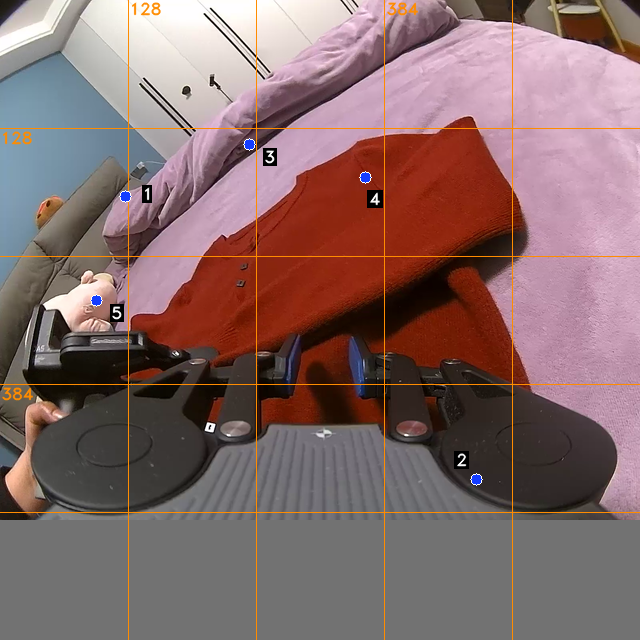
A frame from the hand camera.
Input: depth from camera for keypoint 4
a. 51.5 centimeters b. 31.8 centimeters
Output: b
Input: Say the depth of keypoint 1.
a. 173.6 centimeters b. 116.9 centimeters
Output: b
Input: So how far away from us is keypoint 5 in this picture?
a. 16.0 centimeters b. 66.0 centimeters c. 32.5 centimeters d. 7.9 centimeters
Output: b
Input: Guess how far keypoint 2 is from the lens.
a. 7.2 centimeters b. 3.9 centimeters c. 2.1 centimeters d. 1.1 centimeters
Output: b
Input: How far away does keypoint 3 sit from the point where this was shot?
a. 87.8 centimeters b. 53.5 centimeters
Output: a
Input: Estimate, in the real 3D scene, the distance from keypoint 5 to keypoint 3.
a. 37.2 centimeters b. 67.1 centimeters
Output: b
